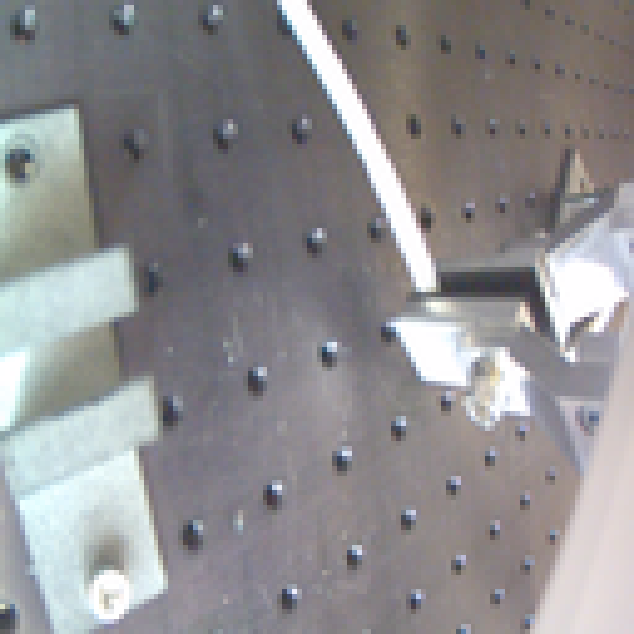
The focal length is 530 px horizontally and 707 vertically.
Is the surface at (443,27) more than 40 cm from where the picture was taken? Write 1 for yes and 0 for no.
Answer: 0
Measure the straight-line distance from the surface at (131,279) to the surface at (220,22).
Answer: 6.2 cm
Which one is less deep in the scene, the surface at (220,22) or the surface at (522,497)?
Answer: the surface at (220,22)
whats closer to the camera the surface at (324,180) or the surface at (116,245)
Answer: the surface at (116,245)
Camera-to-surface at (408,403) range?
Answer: 18.0 cm
